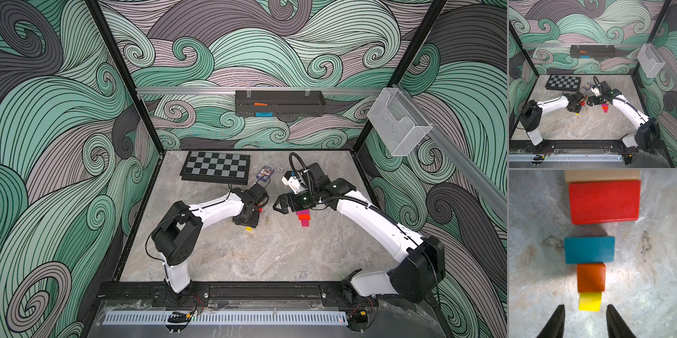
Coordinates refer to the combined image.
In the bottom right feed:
Give the straight-line distance between the teal cuboid at column 589, row 249 and the tool tip. (Unit: centimeters) Return JSON. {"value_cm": 5.6}
If I want the fingers aimed exactly at the red cuboid at column 604, row 201, how do I shift them without going forward? (Unit: centimeters) Return JSON. Count right and down as positive. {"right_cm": 1.6, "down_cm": -9.1}
For the tool to point directly at the orange cube at column 591, row 277, does it move up or down in the camera picture? Return JSON. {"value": "up"}
